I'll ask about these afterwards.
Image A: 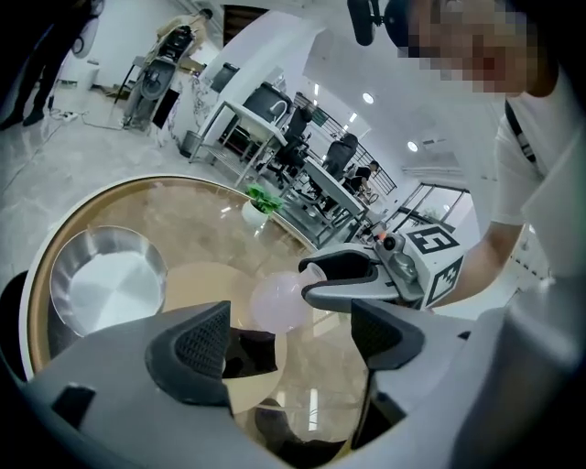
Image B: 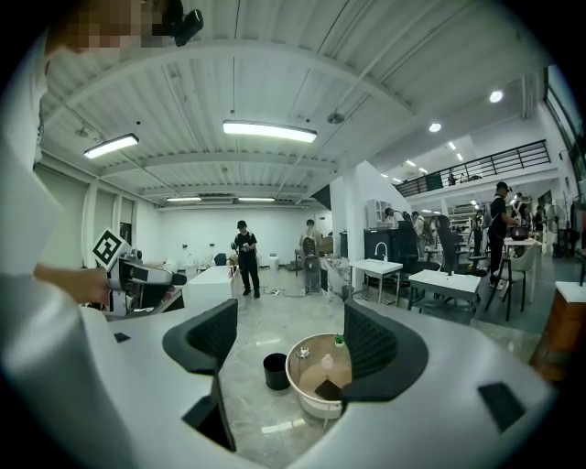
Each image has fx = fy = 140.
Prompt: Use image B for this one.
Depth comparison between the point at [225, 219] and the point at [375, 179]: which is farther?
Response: the point at [225, 219]

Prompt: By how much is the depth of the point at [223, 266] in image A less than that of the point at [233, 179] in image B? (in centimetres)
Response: 320.7 centimeters

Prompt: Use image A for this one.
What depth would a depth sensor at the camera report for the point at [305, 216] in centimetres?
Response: about 180.0 centimeters

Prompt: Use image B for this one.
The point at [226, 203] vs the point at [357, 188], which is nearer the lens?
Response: the point at [357, 188]

